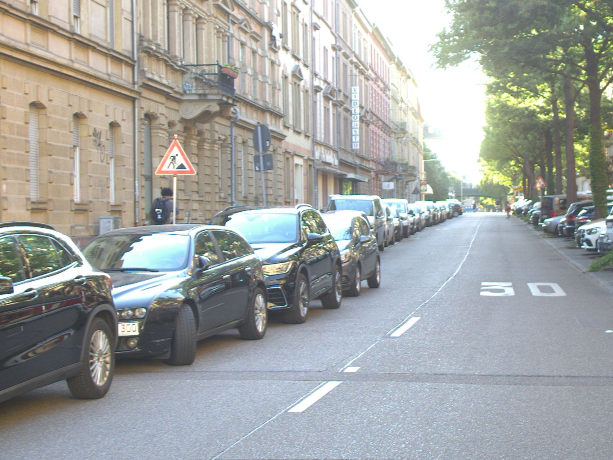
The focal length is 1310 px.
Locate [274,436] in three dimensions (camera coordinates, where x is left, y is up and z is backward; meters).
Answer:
(0.22, -1.43, -9.15)

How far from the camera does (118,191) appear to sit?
1275 inches

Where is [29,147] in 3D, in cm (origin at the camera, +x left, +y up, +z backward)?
(559, 166, -2641)

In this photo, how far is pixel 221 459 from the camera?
829 cm

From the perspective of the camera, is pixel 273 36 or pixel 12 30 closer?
pixel 12 30

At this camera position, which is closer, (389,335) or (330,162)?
(389,335)

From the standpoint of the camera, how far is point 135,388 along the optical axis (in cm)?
1187

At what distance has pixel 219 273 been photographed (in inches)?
569

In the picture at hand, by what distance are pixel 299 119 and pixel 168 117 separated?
970 inches

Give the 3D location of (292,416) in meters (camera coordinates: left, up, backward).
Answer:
(0.10, -1.41, -9.99)

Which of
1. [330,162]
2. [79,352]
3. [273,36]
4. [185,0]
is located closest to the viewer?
[79,352]

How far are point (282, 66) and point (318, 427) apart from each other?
47.7 m

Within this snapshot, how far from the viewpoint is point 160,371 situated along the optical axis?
1324cm

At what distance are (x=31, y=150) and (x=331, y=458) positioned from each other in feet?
63.4

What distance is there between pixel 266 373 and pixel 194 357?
898 millimetres

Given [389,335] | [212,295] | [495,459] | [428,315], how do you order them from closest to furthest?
[495,459], [212,295], [389,335], [428,315]

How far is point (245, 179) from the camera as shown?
48702 mm

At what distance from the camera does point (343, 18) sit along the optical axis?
7859 centimetres

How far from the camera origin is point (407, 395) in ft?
37.3

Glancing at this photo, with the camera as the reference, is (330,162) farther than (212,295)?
Yes

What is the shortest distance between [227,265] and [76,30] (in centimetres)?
1558

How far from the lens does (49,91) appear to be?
90.3ft

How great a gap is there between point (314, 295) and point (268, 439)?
30.6 feet
